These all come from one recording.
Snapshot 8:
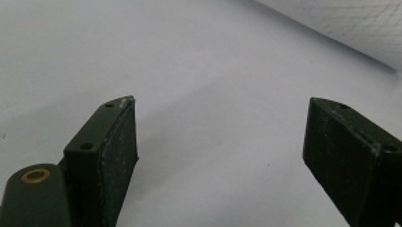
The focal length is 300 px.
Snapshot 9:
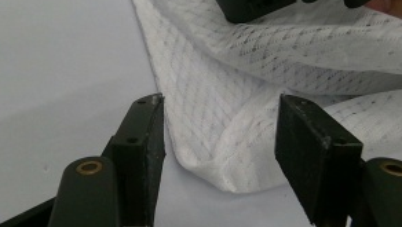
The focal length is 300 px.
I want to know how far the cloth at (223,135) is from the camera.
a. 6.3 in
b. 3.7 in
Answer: a
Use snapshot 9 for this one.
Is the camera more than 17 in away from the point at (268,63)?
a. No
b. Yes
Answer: a
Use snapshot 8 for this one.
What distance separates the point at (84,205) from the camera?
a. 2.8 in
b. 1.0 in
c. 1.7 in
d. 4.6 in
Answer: a
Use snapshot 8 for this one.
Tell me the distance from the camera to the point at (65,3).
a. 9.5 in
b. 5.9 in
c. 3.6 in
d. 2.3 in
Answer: b
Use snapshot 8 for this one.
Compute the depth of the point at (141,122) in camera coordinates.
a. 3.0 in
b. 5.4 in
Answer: b
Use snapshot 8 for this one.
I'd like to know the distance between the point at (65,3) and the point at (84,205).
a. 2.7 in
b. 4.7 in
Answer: b
